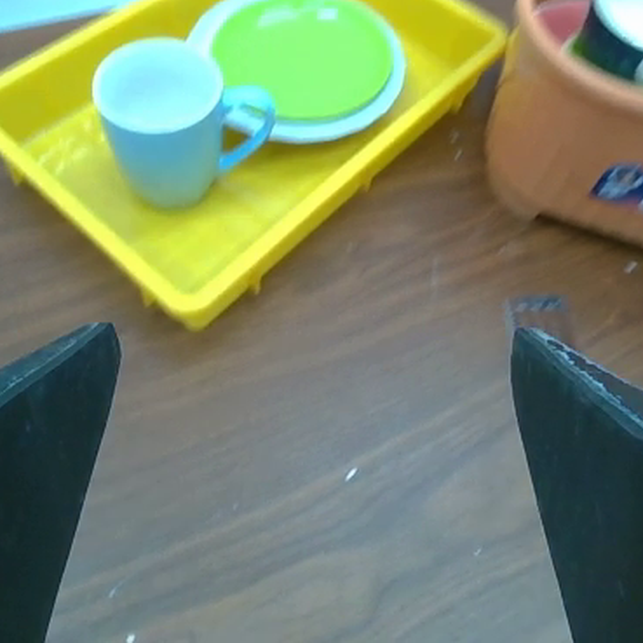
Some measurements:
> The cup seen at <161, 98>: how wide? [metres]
0.112 meters
